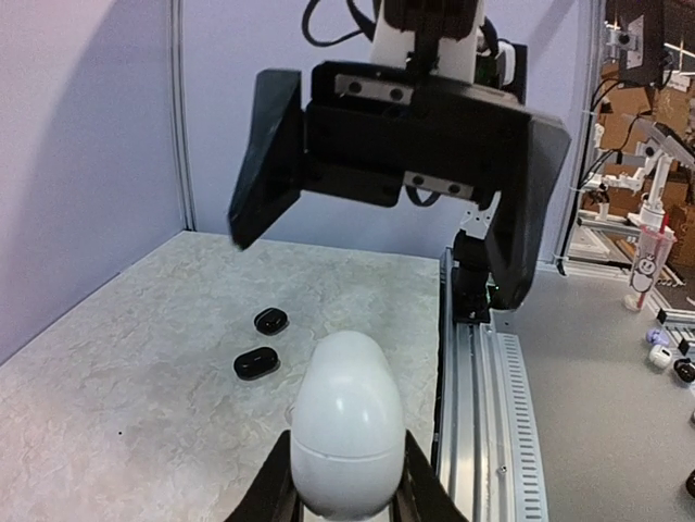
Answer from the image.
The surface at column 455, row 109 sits 142 mm from the camera.
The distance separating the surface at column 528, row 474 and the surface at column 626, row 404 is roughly 227 mm.
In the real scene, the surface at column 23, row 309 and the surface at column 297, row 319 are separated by 536 mm, point to point.
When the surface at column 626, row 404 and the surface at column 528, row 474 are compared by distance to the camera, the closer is the surface at column 528, row 474.
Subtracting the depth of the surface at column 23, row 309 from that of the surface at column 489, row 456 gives -135 mm.
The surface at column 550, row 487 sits 321 mm from the camera.
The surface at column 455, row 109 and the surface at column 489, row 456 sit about 399 mm from each other.
